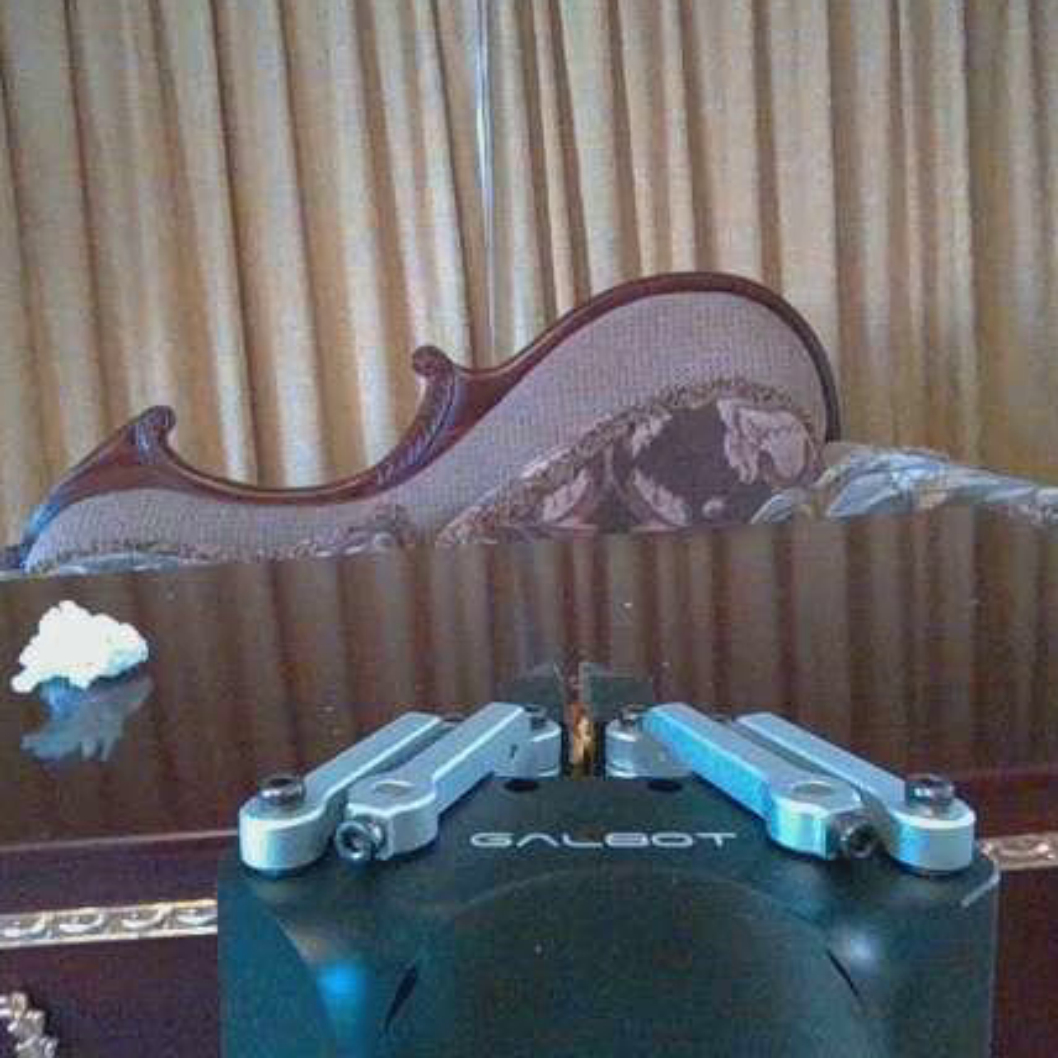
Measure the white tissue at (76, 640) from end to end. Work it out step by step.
Real size: about 4.4 cm
Edge pixels: (73, 601), (80, 684)
Size in the image = sqrt((80 - 73)^2 + (684 - 601)^2) = 83 px
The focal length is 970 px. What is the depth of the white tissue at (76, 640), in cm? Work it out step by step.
Distance from the camera = focal length * real size / size in the image = 970 * 4.4 / 83 = 51.4 cm
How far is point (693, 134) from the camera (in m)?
2.432
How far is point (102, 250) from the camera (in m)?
2.394
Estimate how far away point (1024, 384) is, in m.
2.513
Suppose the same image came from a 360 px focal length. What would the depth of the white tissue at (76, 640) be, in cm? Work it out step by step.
Distance from the camera = focal length * real size / size in the image = 360 * 4.4 / 83 = 19.1 cm
